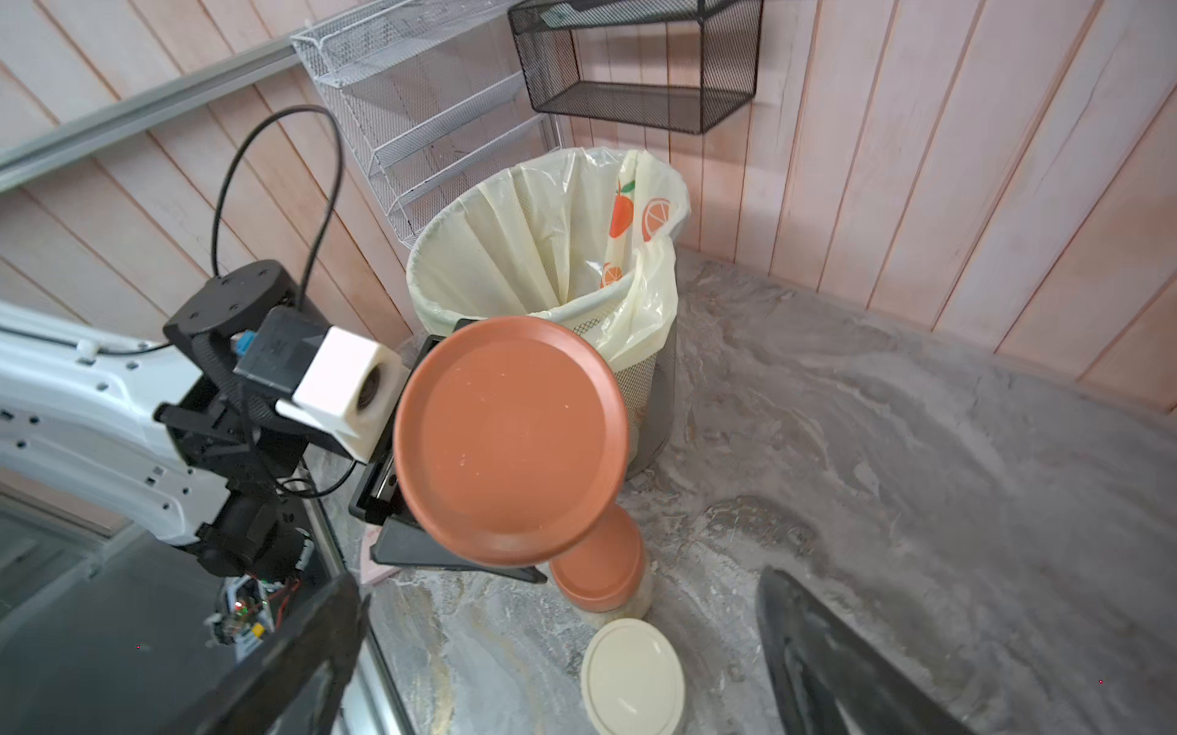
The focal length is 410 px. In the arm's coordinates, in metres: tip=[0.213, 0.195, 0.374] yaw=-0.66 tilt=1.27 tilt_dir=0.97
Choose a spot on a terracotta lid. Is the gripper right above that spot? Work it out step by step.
Terracotta lid: pixel (512, 427)
Spot straight below the gripper: below the picture
Gap right in the picture ≈ -0.019 m
Gap up in the picture ≈ 0.051 m
Picture right, in the arm's axes = (cos(yaw), sin(yaw)) = (cos(-0.66), sin(-0.66)) = (0.790, -0.613)
Picture up, in the arm's axes = (-sin(yaw), cos(yaw)) = (0.613, 0.790)
Move = gap right × picture right + gap up × picture up = -0.019 × (0.790, -0.613) + 0.051 × (0.613, 0.790) = (0.016, 0.052) m
Target = tip + move = (0.213, 0.195) + (0.016, 0.052) = (0.229, 0.247) m
Distance to move = √(0.016² + 0.052²) = 0.054 m
Lined up (within 0.02 m)? 0.054 ≥ 0.02, so no
